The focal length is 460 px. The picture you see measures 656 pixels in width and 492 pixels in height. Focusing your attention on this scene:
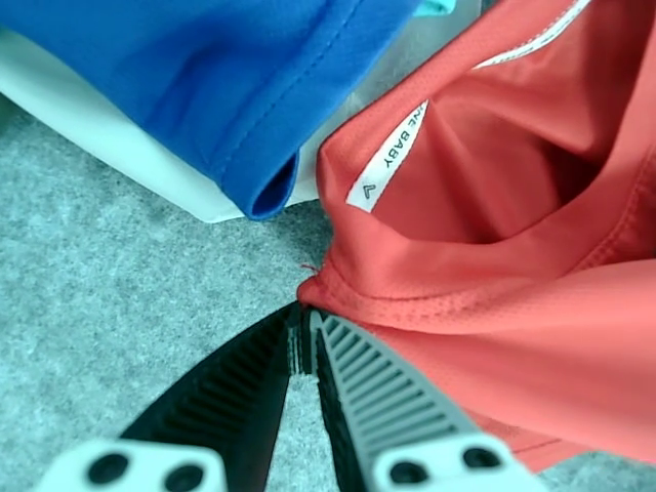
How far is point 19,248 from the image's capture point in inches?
5.60

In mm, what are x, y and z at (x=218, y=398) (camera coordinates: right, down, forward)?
(-20, 31, 91)

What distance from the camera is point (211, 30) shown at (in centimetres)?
10.4

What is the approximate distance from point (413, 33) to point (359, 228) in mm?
58

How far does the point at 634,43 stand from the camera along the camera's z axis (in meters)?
0.137

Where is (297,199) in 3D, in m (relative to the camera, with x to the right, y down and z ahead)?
(-0.006, -0.013, 0.139)

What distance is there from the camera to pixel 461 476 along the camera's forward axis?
70mm

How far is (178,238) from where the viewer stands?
14.5 cm

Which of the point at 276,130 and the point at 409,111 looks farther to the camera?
the point at 409,111

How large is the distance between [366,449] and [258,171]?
5.6 centimetres

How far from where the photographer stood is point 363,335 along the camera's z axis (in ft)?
0.367

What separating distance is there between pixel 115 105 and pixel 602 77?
0.138 meters

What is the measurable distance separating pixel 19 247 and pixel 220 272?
60 mm

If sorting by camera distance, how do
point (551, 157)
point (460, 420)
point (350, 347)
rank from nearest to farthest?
point (460, 420) → point (350, 347) → point (551, 157)

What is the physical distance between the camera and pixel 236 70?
104 mm

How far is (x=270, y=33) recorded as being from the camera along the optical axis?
4.02 inches

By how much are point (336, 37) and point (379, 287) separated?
6.4 cm

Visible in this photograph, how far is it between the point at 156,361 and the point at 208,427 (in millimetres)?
78

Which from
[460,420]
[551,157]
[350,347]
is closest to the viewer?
[460,420]

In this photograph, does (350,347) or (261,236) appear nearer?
(350,347)

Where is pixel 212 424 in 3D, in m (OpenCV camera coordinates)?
(-0.019, 0.033, 0.085)

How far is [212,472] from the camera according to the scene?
70 mm
